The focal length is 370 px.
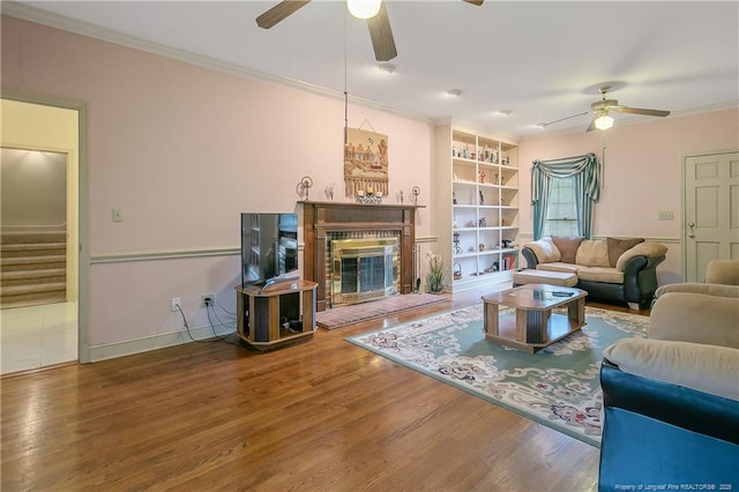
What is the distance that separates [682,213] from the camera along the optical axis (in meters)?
5.35

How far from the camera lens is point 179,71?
3424 millimetres

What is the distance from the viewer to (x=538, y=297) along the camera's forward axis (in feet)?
11.6

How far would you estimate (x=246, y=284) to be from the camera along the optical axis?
11.2 ft

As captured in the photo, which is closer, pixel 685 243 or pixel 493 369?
pixel 493 369

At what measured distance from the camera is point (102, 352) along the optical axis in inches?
120

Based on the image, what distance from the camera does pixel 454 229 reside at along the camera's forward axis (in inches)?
236

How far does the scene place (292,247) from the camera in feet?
12.6

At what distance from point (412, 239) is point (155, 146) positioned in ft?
11.4

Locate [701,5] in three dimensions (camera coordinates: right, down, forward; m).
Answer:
(2.40, -1.74, 2.69)

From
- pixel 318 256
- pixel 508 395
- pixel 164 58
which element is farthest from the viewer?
pixel 318 256

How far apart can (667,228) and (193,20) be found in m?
6.52

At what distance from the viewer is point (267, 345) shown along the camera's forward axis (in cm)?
325

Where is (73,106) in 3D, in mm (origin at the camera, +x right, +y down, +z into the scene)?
(-2344, -1101, 2938)

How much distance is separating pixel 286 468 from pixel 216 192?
2.75 meters

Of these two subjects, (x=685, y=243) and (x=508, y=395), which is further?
(x=685, y=243)

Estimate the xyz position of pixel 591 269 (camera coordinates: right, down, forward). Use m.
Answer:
(3.05, 0.32, 5.09)

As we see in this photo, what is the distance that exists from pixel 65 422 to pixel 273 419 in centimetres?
118

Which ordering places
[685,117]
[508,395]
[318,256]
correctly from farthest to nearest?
[685,117]
[318,256]
[508,395]

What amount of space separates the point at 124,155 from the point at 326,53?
1.99m

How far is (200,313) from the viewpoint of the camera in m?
3.60

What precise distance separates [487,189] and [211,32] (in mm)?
5314

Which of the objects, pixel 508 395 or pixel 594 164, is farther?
pixel 594 164
